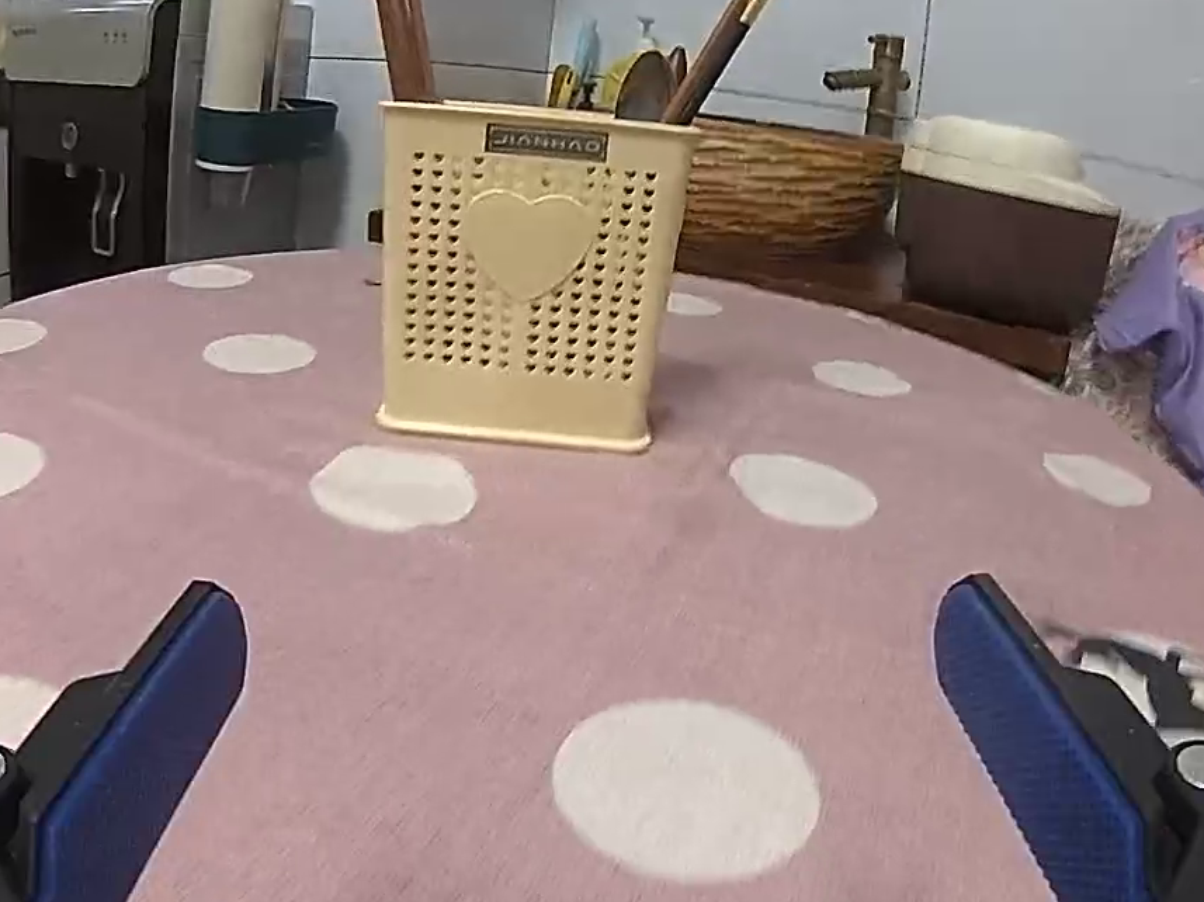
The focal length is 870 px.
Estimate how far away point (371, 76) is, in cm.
103.5
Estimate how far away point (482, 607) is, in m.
0.28
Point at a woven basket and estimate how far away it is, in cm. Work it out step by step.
Position in the image: (763, 183)
Endpoints: (784, 251), (799, 128)
Size in pixels = sqrt((799 - 784)^2 + (251 - 128)^2) = 124 px
True size: about 13.2 cm
Distance from the camera = focal length * true size / size in pixels = 870 * 13.2 / 124 = 92.6 cm
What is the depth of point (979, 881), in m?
0.17
